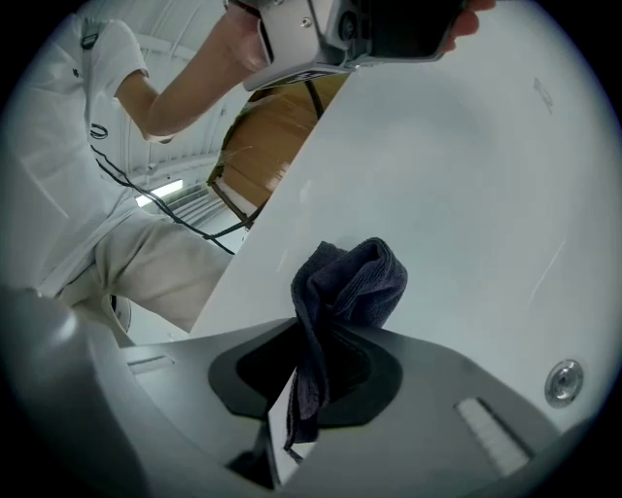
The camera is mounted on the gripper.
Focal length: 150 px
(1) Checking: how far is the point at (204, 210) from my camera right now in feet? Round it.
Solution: 11 feet
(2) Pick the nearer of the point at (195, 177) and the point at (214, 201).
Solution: The point at (195, 177)
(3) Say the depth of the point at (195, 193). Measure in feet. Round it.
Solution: 9 feet
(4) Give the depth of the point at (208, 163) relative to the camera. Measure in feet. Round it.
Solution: 9 feet
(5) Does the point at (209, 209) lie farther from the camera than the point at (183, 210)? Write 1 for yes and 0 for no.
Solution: 1
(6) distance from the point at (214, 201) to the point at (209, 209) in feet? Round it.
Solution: 1 foot
